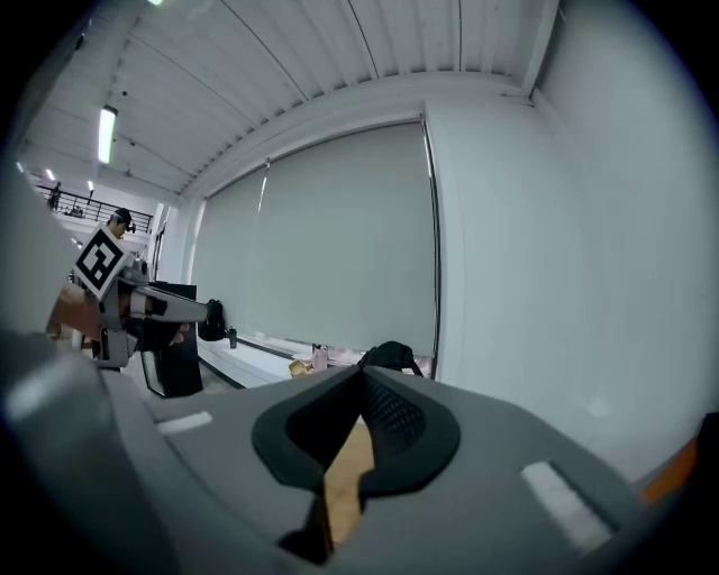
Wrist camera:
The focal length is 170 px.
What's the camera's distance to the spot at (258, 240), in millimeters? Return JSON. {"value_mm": 1550}
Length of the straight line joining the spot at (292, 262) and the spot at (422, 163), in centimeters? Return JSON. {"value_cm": 132.6}
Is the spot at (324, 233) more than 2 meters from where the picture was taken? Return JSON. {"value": false}
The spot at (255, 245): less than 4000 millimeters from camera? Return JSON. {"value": true}
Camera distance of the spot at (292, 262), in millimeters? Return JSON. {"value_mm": 1392}
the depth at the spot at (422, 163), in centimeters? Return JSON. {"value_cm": 109.3}
